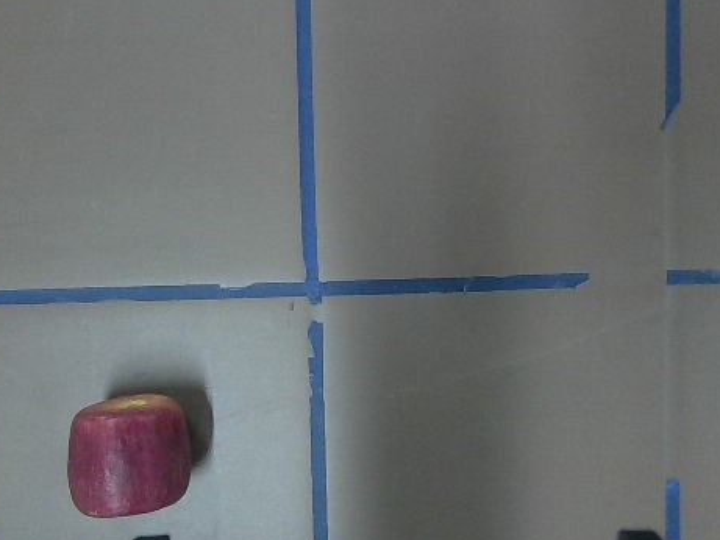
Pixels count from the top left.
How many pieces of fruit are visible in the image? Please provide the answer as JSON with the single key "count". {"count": 1}
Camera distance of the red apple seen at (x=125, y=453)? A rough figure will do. I'd say 17 inches.
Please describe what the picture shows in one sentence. The picture shows a dark red apple resting at the lower left of a plain greyish surface that is divided into sections by strips of blue tape.
